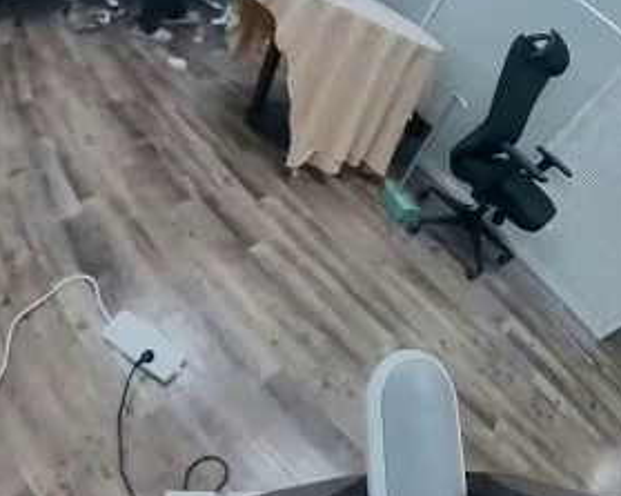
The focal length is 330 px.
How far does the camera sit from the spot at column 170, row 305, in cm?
Somewhere near 101.3 cm.
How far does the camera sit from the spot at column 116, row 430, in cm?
Somewhere near 74.0 cm.
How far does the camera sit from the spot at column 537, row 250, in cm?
Somewhere near 175.6 cm.
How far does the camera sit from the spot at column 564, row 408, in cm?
Somewhere near 113.9 cm.
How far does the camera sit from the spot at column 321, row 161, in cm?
Somewhere near 156.2 cm.
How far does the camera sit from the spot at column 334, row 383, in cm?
Somewhere near 97.9 cm.
